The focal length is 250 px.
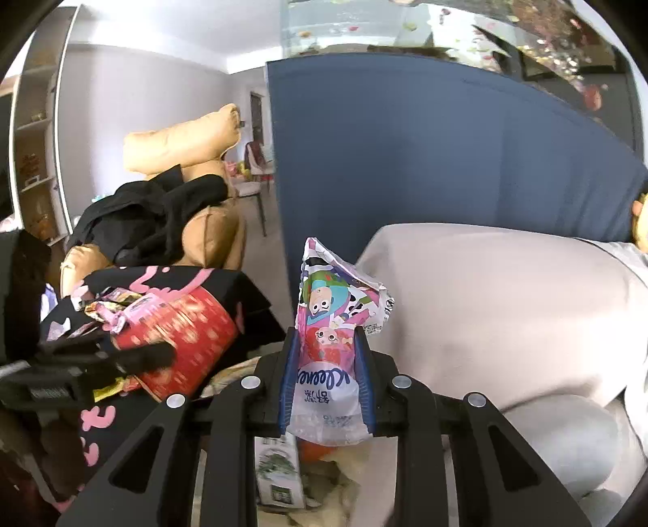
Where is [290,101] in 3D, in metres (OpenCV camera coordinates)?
(-0.050, -0.251, 0.302)

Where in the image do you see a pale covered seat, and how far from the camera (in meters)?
[486,304], 0.158 meters

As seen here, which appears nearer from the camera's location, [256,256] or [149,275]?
[149,275]

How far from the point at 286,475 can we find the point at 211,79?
183.29 inches

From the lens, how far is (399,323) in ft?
0.57

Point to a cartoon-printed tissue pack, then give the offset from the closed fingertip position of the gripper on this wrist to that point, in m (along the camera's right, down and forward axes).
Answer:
(332,307), offset (0.003, -0.019, -0.002)

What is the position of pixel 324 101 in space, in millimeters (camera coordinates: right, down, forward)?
(0, -244, 298)

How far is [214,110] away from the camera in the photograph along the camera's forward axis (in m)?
3.19

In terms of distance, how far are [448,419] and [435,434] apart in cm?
1.2

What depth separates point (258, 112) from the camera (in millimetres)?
4761

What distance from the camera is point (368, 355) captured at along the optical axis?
3.77 inches

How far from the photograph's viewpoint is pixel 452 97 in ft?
0.86

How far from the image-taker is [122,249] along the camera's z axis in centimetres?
60.5

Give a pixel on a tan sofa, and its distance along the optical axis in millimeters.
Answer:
(211, 235), 577 millimeters

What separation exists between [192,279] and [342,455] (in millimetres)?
477

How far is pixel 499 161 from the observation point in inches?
11.55

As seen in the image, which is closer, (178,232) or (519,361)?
(519,361)

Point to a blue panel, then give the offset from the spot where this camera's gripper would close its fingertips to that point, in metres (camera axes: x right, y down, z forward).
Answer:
(405, 154), offset (0.116, -0.209, 0.192)

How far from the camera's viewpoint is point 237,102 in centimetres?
383.7

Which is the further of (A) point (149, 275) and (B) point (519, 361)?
(A) point (149, 275)

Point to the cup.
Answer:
(182,336)

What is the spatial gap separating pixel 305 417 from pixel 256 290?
524 mm
